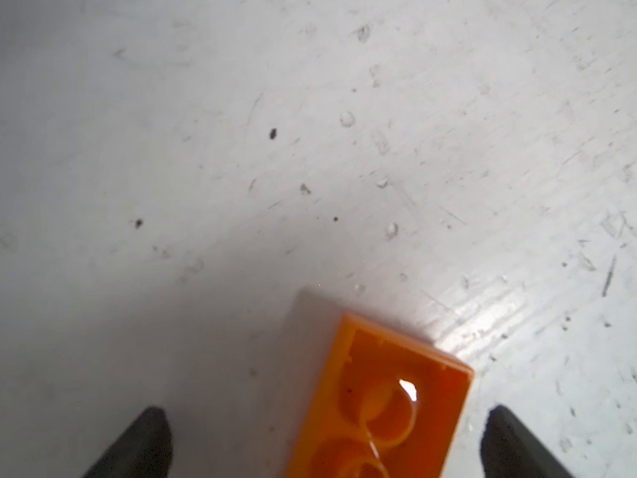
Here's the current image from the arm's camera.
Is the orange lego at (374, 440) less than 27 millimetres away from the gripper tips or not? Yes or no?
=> Yes.
